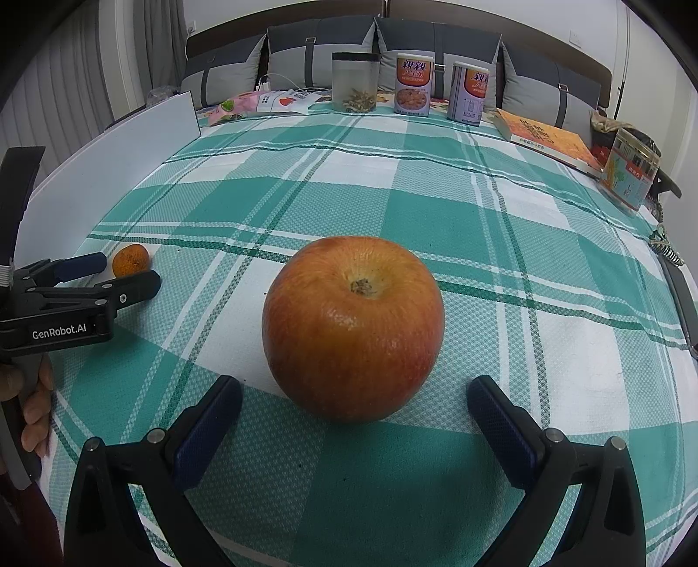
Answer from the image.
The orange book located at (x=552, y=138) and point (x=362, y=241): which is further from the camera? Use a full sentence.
Between the orange book located at (x=552, y=138) and point (x=362, y=241), the more distant from the lens is the orange book located at (x=552, y=138).
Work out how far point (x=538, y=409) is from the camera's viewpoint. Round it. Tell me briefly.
Along the camera's viewing axis, point (x=538, y=409) is 10 centimeters out.
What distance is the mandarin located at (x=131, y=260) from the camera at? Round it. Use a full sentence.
The distance from the camera to the mandarin located at (x=131, y=260) is 14 centimeters.
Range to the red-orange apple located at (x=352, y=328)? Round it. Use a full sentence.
From the viewpoint of this photo, the red-orange apple located at (x=352, y=328) is 7 centimeters away.
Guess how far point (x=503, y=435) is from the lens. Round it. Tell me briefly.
Point (x=503, y=435) appears at a camera distance of 7 centimeters.
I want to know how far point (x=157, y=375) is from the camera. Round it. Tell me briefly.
The camera sees point (x=157, y=375) at a depth of 11 centimeters.
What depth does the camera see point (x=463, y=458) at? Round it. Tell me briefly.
The camera depth at point (x=463, y=458) is 9 centimeters.
